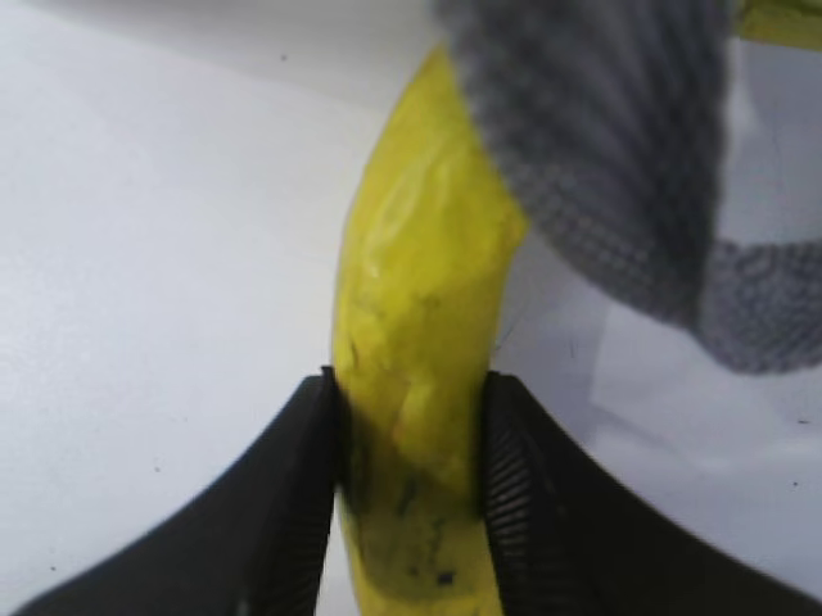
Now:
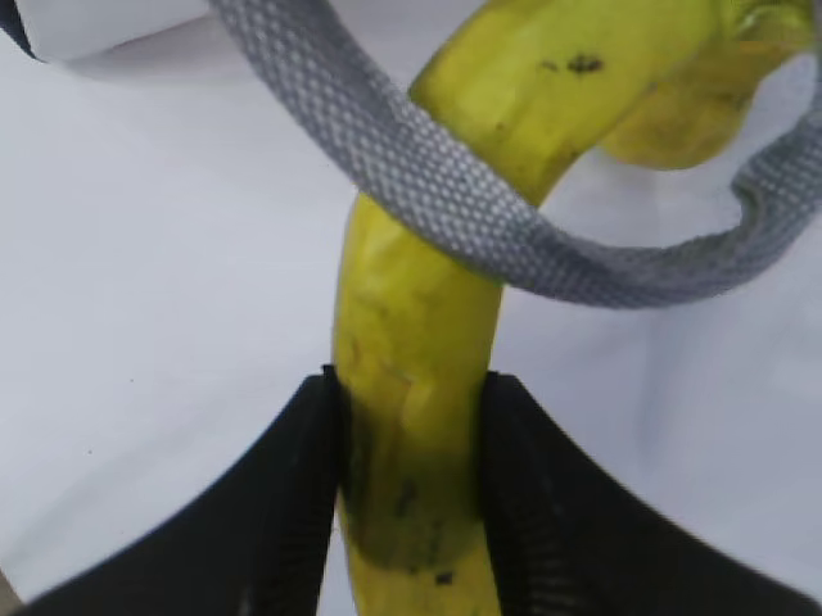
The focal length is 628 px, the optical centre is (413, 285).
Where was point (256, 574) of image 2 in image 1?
on the gripper
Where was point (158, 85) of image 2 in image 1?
[151, 34]
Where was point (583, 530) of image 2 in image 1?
on the gripper
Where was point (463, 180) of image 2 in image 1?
moved
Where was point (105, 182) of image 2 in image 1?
[20, 179]
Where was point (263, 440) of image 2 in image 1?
on the gripper
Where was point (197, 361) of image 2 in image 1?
[103, 507]
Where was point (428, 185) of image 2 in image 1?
moved
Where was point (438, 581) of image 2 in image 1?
moved
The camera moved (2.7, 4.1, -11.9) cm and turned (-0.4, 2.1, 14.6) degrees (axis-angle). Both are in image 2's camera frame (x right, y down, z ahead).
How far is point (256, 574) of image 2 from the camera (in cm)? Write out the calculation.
In image 1: it moves with the camera, so can't triangulate
Depth ≈ 6.2 cm
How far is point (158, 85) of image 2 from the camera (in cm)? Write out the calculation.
In image 1: (151, 34)
Lens distortion: small
Without the rotation = (151, 34) rotated by (0.4, -2.1, -14.6) degrees = (66, 103)
Parallax in x = 66 - 158 = -92 px
Pixels from centre = 66 - 413 = -347 px
Depth = (focal length * move right - pixels from centre * move ahead) / parallax = (628 * 2.7 - (-347) * (-11.9)) / (-92) = (1695.6 - 4129.3) / (-92) = -2433.7 / (-92) = 26.5 cm
